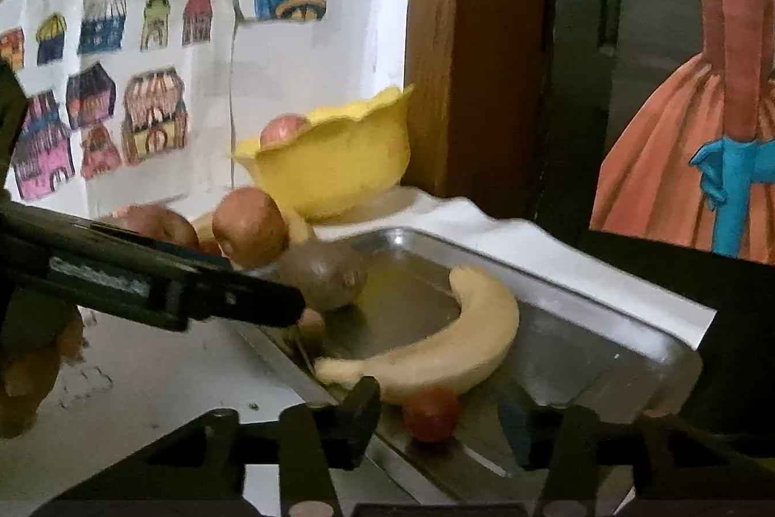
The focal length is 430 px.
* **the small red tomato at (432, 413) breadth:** 25 mm
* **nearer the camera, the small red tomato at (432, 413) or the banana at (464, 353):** the small red tomato
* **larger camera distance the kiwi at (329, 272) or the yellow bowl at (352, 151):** the yellow bowl
